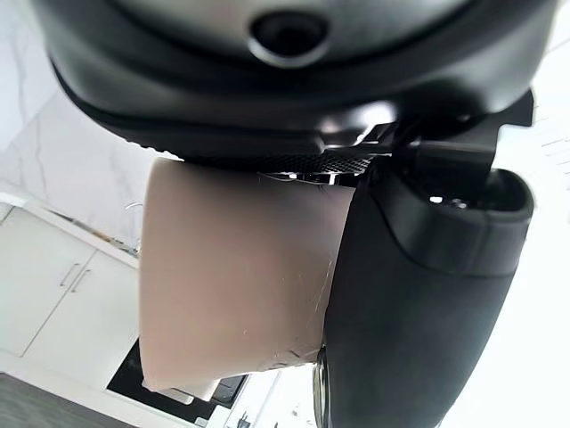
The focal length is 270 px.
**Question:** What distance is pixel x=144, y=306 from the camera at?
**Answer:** 75 mm.

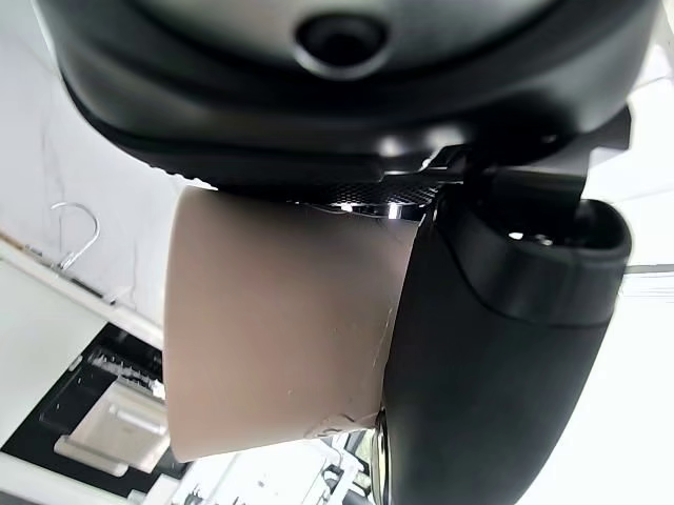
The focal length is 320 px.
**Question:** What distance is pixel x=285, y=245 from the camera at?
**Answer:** 86 mm.

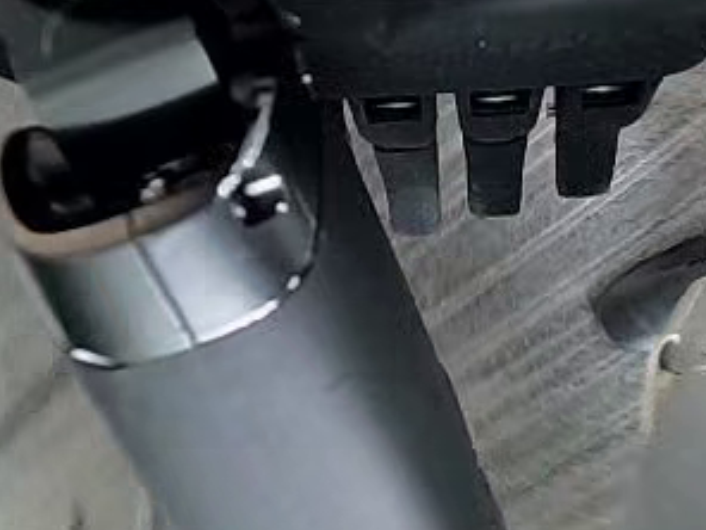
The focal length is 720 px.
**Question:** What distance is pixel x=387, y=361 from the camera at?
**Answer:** 76 mm.

